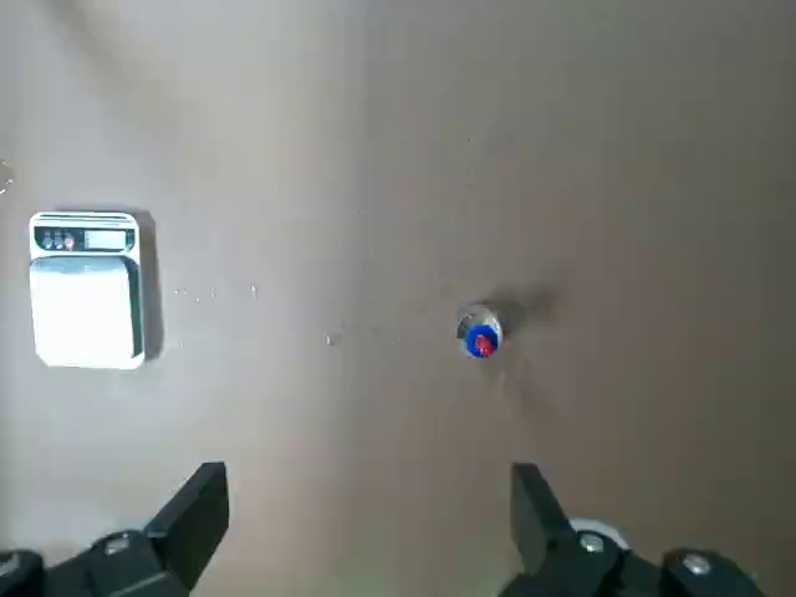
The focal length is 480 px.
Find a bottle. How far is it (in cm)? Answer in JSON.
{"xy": [479, 330], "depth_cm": 51.5}
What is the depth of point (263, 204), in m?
0.616
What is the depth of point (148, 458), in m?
0.677
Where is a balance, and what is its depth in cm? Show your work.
Pixel: (87, 292)
Edge pixels: (83, 212), (89, 367)
Apparent size = sqrt((89 - 83)^2 + (367 - 212)^2) = 155 px
Actual size: about 20.3 cm
Depth = focal length * actual size / apparent size = 480 * 20.3 / 155 = 62.9 cm
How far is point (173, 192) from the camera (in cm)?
62.2
